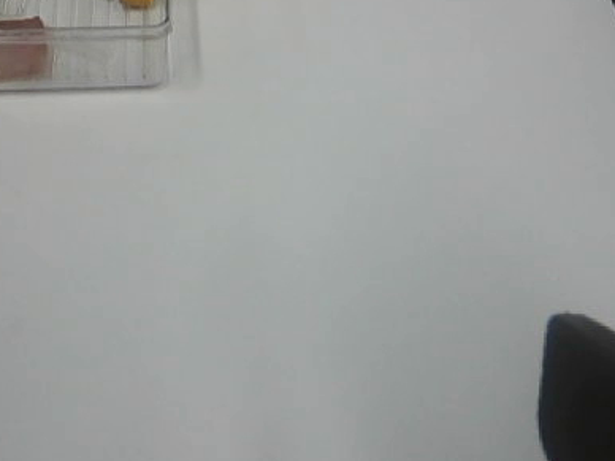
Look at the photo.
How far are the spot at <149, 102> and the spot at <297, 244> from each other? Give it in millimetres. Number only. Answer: 122
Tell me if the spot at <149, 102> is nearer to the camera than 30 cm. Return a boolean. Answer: false
